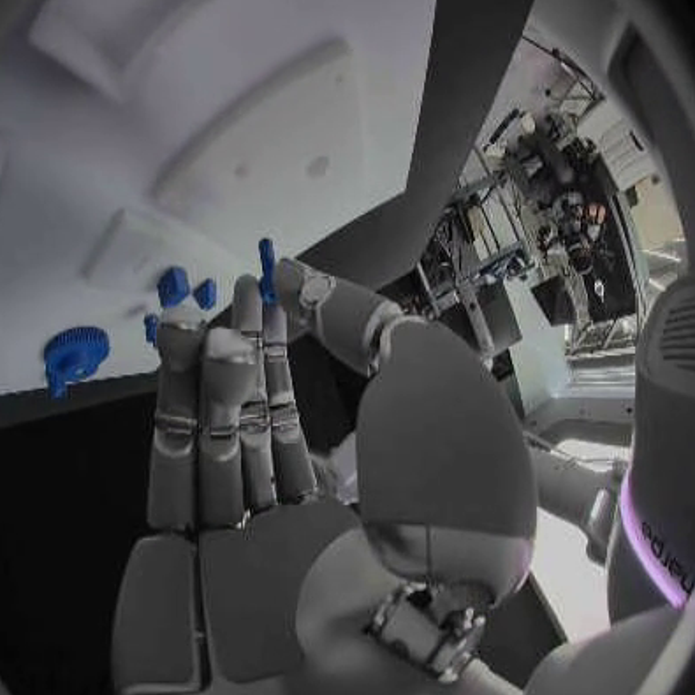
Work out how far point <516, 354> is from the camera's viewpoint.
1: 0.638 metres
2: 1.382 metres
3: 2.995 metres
3

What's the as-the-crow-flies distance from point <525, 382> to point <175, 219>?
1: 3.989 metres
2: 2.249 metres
1

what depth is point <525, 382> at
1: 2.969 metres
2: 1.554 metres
1

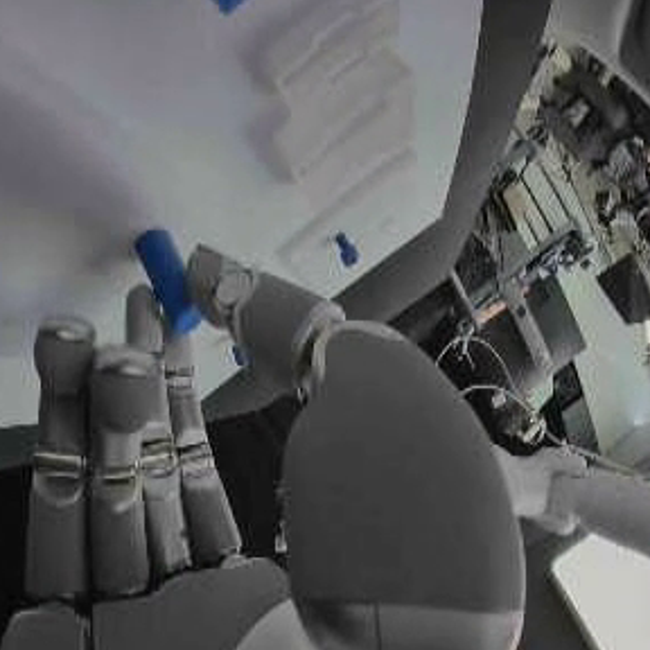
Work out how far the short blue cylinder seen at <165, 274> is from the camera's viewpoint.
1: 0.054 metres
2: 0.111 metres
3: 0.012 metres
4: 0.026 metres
2

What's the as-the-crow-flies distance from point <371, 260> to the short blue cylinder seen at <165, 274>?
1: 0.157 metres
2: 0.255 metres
2

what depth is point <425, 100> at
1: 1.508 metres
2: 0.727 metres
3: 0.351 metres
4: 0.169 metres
4

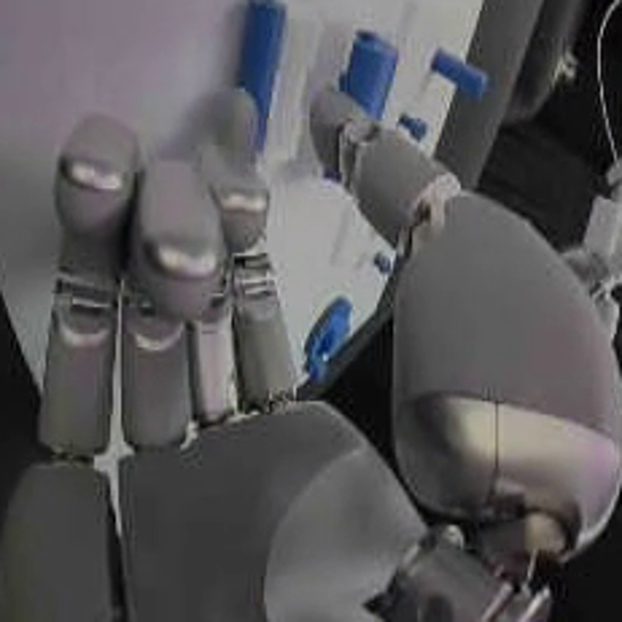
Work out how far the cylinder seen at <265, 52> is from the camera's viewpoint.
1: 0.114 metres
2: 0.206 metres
1

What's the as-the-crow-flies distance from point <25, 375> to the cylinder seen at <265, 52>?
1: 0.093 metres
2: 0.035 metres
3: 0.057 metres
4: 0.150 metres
4

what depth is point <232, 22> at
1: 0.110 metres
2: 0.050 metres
1

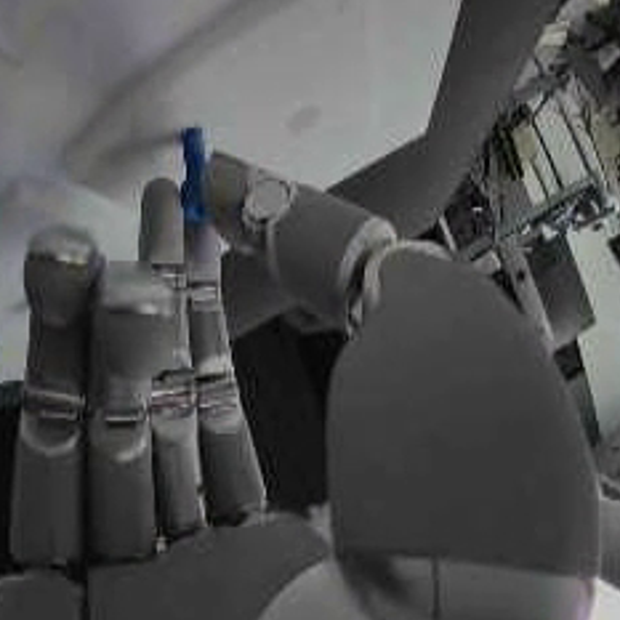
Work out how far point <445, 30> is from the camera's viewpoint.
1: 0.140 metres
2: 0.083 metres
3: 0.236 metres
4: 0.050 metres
1

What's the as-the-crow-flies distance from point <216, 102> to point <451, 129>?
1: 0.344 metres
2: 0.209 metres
2

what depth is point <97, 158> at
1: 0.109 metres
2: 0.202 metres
1

